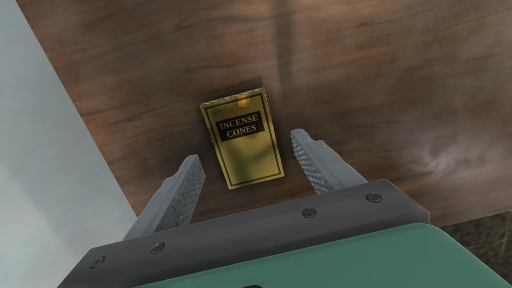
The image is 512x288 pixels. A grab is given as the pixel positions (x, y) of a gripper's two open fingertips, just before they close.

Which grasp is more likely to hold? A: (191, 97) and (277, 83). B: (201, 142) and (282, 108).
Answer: B

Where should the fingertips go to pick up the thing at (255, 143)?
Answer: [[206, 150], [284, 130]]

